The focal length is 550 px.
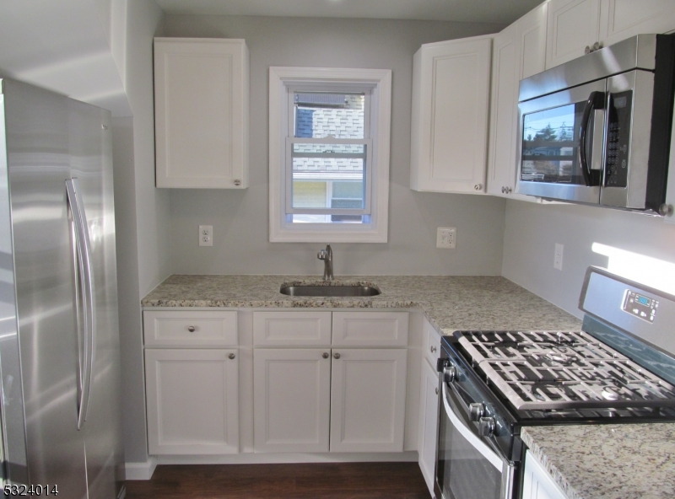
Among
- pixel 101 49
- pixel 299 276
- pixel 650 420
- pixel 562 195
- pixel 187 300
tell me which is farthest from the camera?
pixel 299 276

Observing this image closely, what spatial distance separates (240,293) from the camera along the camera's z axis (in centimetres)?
270

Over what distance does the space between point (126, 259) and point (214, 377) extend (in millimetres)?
692

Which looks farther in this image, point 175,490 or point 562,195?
point 175,490

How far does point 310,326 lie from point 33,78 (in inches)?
61.6

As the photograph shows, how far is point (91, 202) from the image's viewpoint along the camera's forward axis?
6.73 ft

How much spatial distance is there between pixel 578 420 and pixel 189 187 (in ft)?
6.85

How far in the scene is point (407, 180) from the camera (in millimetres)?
3109

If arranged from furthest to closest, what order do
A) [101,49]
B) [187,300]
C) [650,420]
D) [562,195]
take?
[187,300] > [101,49] > [562,195] > [650,420]

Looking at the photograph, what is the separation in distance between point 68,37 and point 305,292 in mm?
1645

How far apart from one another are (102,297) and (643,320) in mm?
1933

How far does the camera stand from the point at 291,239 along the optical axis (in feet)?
10.2

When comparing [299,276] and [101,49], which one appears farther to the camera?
[299,276]

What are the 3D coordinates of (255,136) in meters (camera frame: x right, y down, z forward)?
(-0.45, -0.62, 3.03)

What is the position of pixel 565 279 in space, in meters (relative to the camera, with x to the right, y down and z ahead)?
(1.01, 0.13, 2.43)

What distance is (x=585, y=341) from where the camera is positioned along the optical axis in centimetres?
193

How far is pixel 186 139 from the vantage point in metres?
2.76

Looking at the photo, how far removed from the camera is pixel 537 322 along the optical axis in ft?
7.35

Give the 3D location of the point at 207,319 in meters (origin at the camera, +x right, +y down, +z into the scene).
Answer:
(-0.61, 0.33, 2.59)

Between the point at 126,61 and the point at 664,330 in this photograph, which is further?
the point at 126,61

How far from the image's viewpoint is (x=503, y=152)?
2436 millimetres

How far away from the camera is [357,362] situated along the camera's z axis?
2.65 m

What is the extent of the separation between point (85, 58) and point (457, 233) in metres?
2.07
